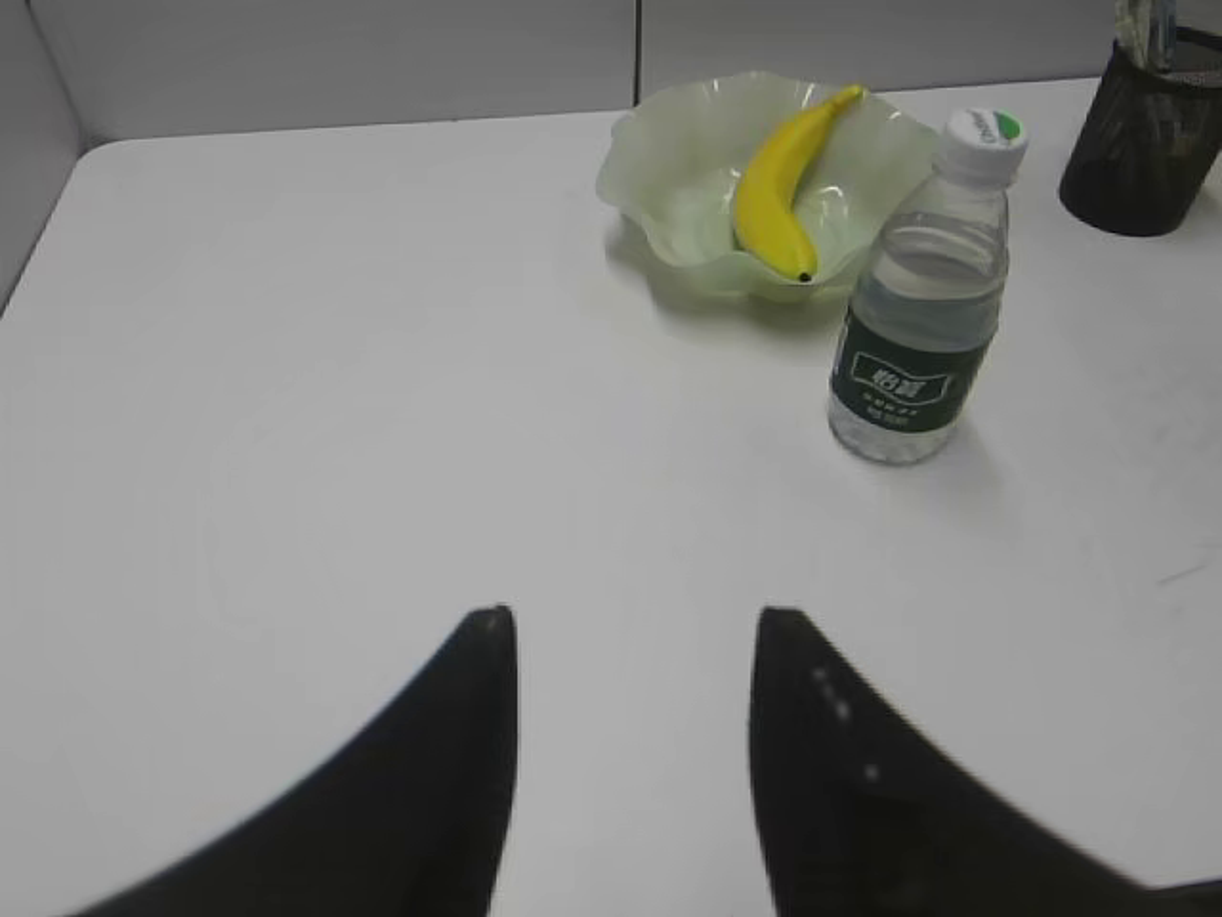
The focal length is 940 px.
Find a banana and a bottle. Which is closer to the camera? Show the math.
Banana: at (770, 230), depth ≈ 52.2 cm
Bottle: at (919, 329), depth ≈ 40.2 cm
Depths: 40.2 < 52.2
Closer to the camera: bottle
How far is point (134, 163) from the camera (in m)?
0.648
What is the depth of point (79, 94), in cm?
63.9
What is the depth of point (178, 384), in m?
0.503
